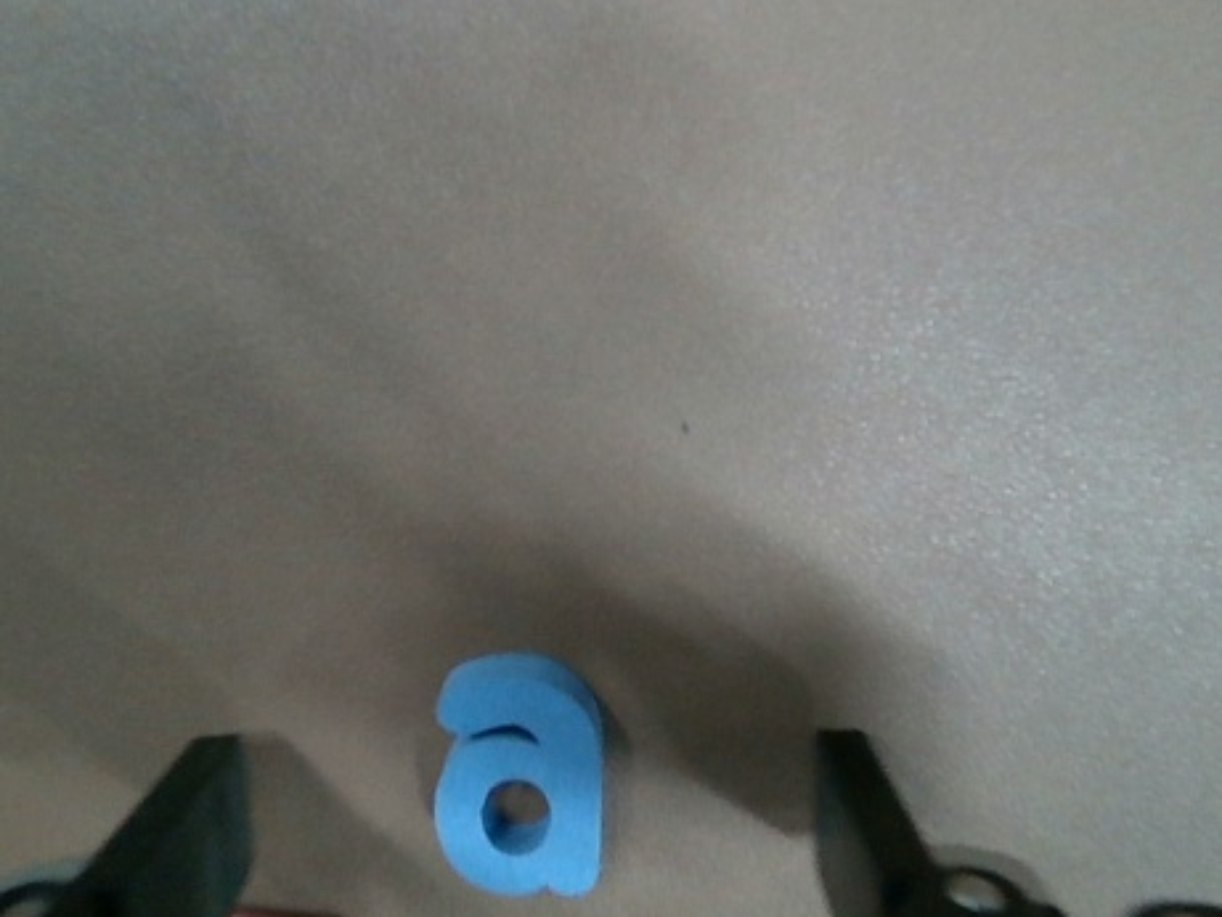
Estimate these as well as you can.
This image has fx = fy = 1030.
Q: Does the small blue letter at pixel (520, 716) surpass 3.8 cm in width?
A: no
Q: Guess the length of the small blue letter at pixel (520, 716). Measure in centimetres. Reply in plain English.
A: Estimated 3.4 cm.
